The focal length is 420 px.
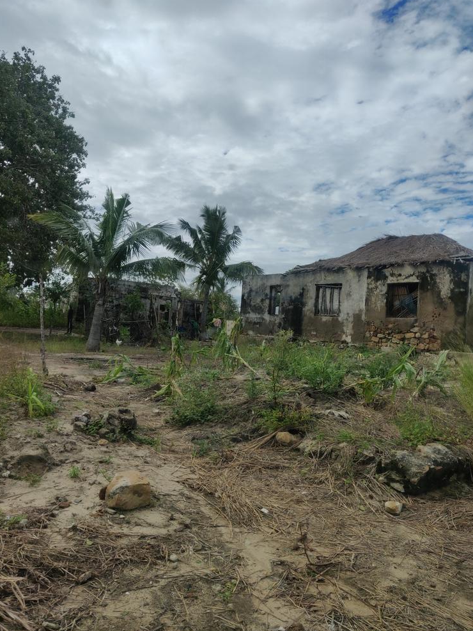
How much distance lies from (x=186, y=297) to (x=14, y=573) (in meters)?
26.7

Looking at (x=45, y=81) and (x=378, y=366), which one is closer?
(x=378, y=366)

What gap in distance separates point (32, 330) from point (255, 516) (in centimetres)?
1929

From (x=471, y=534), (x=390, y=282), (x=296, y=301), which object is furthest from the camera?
(x=296, y=301)

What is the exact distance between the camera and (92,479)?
3.14m

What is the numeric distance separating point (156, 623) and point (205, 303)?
1692cm

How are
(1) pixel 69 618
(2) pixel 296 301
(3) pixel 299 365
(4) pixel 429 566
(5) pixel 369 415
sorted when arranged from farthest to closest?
(2) pixel 296 301, (3) pixel 299 365, (5) pixel 369 415, (4) pixel 429 566, (1) pixel 69 618

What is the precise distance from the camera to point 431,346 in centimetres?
1131

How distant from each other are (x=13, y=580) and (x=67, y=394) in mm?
4122

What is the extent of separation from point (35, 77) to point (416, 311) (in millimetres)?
15271

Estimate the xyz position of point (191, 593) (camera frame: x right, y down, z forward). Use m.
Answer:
(-0.21, 1.32, 2.01)

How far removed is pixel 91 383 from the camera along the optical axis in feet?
23.0

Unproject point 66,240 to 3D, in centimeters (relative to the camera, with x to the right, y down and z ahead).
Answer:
(-604, -266, 1501)

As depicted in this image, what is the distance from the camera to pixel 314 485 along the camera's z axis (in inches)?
139

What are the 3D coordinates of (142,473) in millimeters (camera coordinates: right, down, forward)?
(-754, 1272, 3401)

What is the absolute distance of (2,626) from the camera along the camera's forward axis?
1.64 meters

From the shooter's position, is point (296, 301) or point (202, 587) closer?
point (202, 587)

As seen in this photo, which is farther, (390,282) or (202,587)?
(390,282)

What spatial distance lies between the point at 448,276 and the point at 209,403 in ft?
28.2

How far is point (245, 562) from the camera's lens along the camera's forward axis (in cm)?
235

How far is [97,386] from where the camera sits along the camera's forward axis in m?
7.08

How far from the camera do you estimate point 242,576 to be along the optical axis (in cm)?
220

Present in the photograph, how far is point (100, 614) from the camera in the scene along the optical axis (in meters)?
1.80
